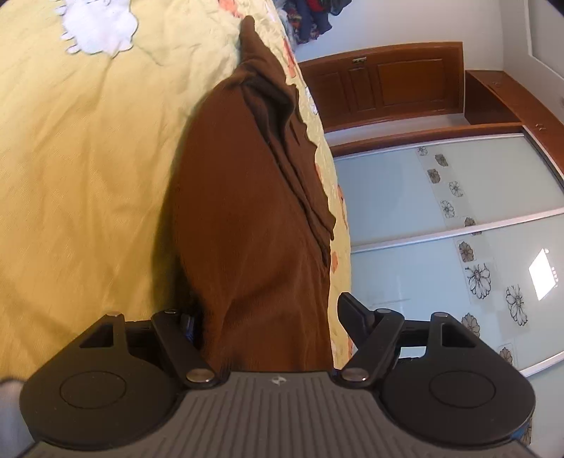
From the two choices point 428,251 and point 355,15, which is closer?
point 428,251

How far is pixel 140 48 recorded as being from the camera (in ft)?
0.335

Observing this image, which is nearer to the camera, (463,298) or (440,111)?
(463,298)

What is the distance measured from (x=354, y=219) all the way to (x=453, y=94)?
2205 mm

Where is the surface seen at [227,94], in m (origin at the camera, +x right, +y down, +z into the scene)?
(-0.039, -0.109, 0.181)

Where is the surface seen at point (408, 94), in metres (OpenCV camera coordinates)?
(1.354, -1.461, 2.225)

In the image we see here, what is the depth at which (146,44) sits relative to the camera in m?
0.106

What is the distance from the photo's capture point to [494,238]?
1.004m

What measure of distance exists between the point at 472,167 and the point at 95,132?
1783mm

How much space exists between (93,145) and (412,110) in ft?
10.016

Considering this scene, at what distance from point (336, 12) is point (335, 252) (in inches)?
72.30

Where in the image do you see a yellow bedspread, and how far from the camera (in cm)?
(88, 169), 8.9 cm

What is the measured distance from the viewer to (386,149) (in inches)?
62.35

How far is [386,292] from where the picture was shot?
1077 millimetres

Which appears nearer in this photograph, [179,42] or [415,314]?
[179,42]

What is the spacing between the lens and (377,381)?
0.190 ft

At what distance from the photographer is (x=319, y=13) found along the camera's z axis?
1.426 meters

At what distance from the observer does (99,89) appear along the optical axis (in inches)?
3.37
